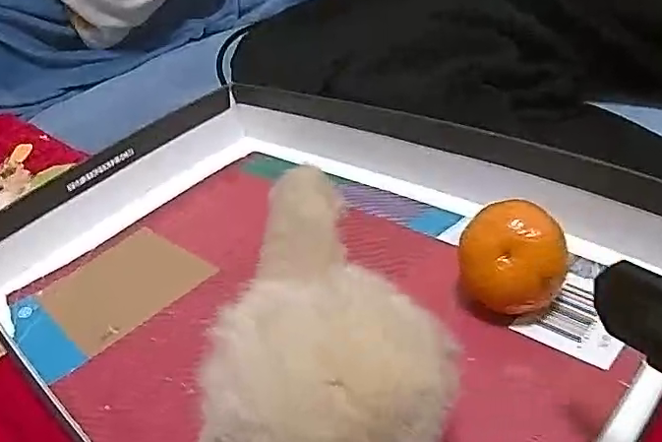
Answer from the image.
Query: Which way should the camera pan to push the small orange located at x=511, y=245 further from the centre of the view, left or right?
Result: Left.
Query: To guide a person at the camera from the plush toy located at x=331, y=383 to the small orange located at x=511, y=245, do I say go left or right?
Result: Right.
